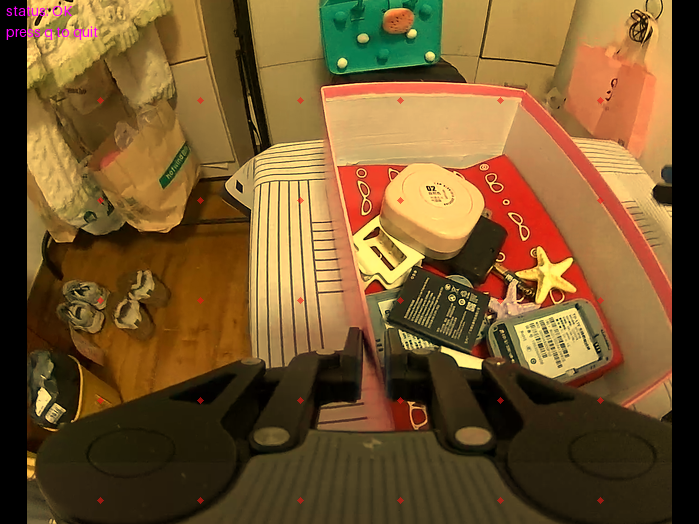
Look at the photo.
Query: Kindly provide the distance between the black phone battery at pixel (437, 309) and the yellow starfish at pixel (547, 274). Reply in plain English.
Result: I'd say 10.0cm.
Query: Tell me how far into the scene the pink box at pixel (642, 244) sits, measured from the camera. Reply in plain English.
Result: I'd estimate 17.6cm.
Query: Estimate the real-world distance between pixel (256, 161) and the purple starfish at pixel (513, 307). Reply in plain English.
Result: The distance is about 31.0cm.
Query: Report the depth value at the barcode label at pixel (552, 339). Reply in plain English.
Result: I'd estimate 21.2cm.
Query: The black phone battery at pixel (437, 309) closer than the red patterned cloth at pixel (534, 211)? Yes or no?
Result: yes
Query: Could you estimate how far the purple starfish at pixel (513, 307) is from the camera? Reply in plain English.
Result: 23.7cm.
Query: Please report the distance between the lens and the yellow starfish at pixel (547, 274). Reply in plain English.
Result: I'd estimate 24.2cm.
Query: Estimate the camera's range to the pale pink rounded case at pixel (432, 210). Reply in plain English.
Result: Estimated at 24.4cm.
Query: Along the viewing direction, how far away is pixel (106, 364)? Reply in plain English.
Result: It's about 89.0cm away.
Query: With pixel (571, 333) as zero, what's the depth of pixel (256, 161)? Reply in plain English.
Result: 16.4cm farther.
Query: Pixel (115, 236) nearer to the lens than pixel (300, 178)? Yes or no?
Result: no
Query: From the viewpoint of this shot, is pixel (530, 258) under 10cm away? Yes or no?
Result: no
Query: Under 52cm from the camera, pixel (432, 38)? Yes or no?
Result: no
